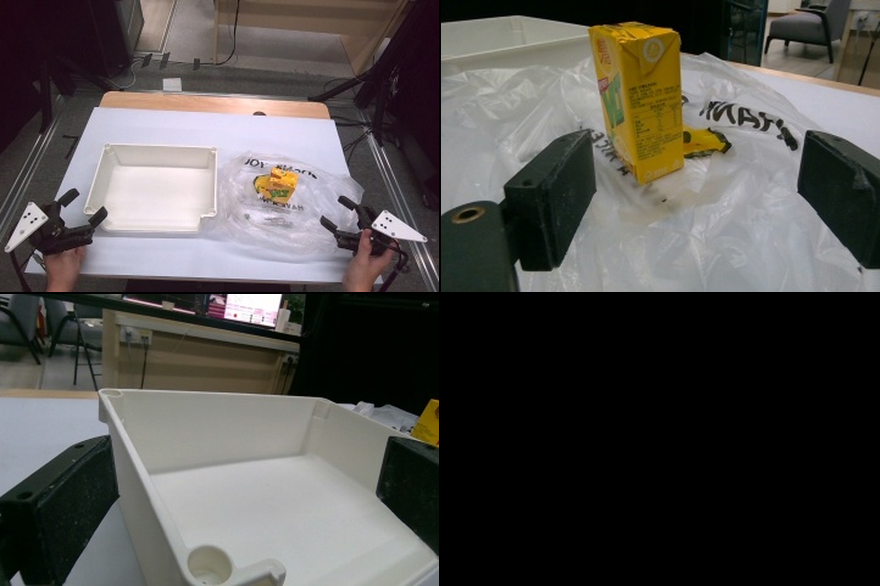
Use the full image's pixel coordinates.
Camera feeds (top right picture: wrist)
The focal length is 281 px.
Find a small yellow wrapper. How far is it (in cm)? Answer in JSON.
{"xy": [705, 141], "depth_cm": 24.9}
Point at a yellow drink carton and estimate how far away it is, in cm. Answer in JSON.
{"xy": [641, 93], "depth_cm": 18.1}
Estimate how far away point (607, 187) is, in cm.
21.0
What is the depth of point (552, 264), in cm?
7.2
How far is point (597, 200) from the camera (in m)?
0.20
